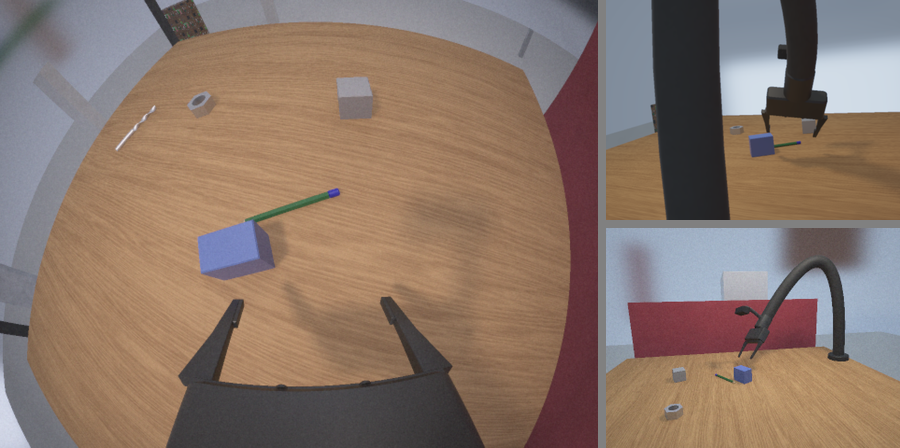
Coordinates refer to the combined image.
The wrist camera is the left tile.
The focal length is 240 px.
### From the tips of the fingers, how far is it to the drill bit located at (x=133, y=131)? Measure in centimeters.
45.0 centimeters

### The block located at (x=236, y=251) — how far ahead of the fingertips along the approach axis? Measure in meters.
0.042 meters

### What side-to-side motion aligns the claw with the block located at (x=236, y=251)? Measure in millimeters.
61 millimeters left

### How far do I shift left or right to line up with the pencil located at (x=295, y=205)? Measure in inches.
0.5 inches left

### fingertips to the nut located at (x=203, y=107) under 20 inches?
Yes

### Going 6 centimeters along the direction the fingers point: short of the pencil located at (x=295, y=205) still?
Yes

